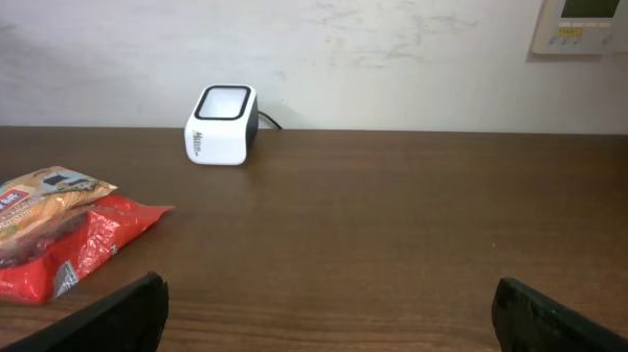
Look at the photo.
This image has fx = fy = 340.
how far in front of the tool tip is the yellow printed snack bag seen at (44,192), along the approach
Approx. 24.6 cm.
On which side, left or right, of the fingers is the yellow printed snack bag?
Confirmed: left.
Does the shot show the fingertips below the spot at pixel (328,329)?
No.
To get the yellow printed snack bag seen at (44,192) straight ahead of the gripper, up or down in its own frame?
It's down in the gripper's frame.
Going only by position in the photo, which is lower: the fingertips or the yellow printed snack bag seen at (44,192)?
In the photo, the fingertips appear lower than the yellow printed snack bag seen at (44,192).
